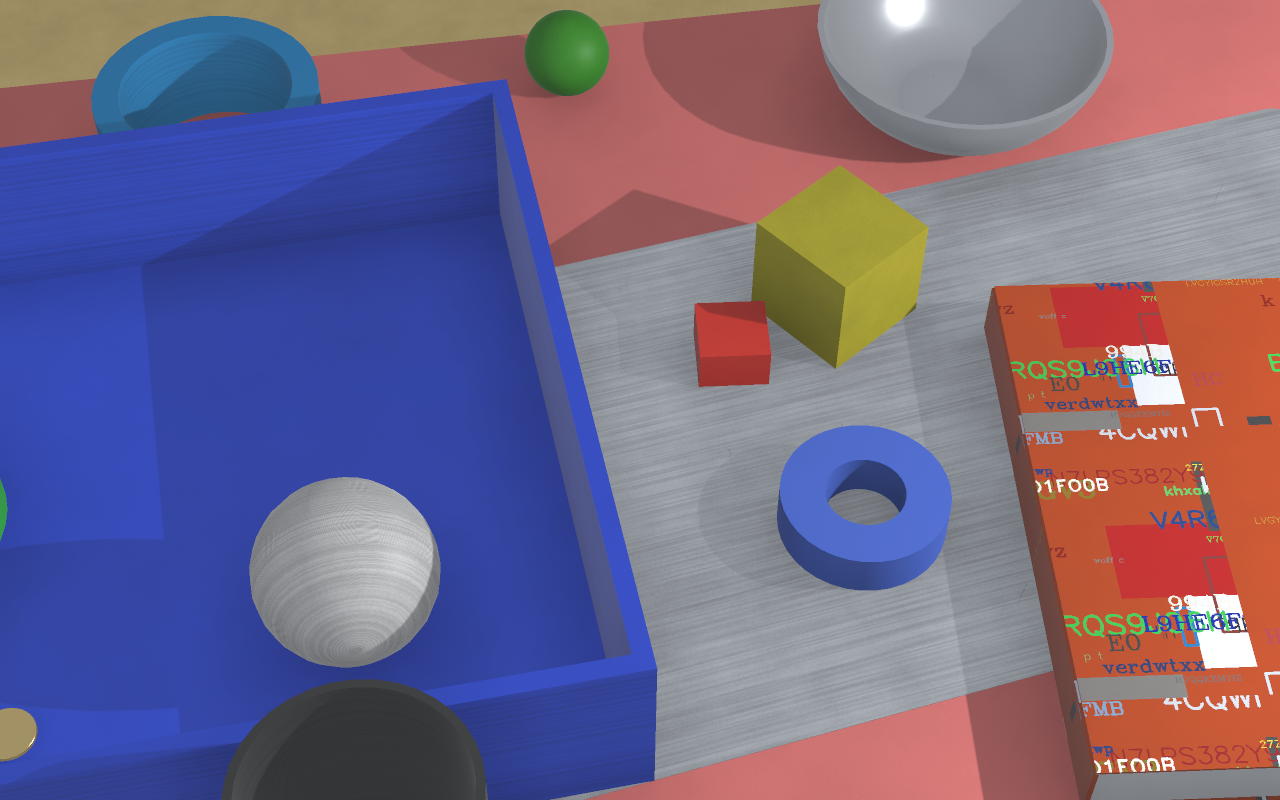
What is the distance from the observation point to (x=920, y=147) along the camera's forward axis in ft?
3.11

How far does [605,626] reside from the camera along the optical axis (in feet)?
2.55

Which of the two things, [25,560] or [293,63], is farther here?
[293,63]

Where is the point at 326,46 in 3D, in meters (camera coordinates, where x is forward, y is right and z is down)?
(2.340, -0.348, -0.393)

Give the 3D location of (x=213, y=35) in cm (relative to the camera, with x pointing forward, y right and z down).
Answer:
(95.2, -19.3, -16.5)

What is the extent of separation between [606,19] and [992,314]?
1.55 m

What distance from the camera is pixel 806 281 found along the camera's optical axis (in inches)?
34.20

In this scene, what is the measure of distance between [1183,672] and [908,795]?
0.11 metres

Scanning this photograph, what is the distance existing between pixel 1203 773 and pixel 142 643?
39.2 centimetres

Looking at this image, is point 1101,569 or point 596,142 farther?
point 596,142

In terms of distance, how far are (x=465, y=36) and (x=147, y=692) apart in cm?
165.4

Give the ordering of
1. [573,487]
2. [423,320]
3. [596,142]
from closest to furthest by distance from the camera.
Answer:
[573,487]
[423,320]
[596,142]

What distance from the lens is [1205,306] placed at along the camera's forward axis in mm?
878

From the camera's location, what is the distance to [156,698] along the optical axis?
0.78m

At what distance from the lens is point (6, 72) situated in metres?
2.31

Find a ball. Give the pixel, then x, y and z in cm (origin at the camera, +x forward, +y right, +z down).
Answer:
(566, 53), at (96.6, -3.4, -15.9)

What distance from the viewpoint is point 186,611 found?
80.4 centimetres

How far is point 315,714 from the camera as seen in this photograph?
669mm
